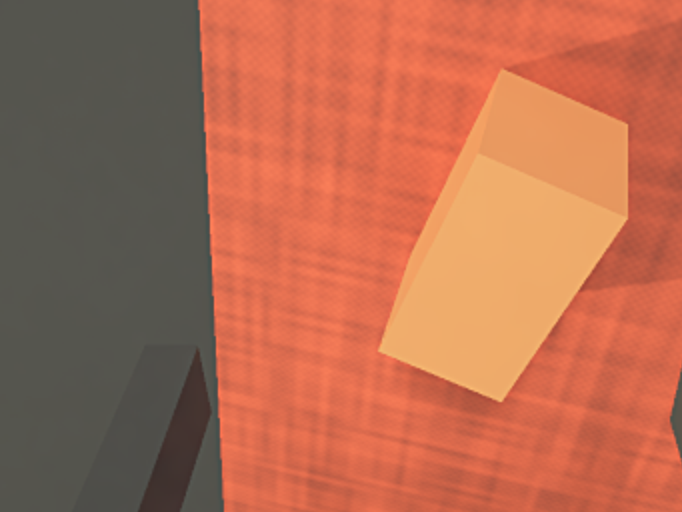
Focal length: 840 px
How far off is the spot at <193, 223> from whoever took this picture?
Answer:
around 236 mm
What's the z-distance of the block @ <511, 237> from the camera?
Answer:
around 164 mm
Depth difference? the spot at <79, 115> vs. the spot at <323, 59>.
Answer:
around 32 mm
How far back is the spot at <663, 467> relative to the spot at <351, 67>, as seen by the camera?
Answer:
around 55 mm
